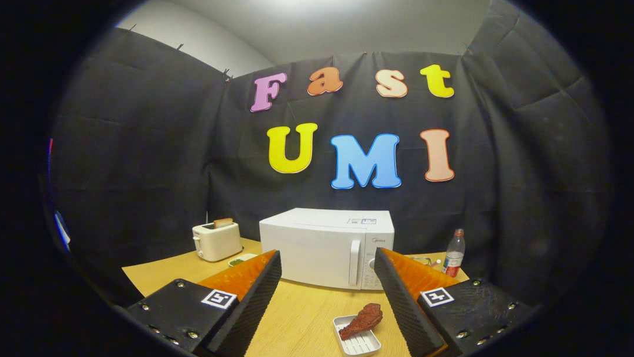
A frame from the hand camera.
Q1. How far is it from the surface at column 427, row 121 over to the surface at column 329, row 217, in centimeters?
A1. 73.8cm

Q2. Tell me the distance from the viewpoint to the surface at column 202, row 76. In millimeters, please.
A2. 1042mm

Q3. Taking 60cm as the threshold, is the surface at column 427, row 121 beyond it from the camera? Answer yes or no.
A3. yes

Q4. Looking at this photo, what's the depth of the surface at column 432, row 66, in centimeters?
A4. 82.2cm

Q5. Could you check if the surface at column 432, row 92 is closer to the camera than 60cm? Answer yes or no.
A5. no

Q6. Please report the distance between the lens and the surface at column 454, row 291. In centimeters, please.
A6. 5.9cm

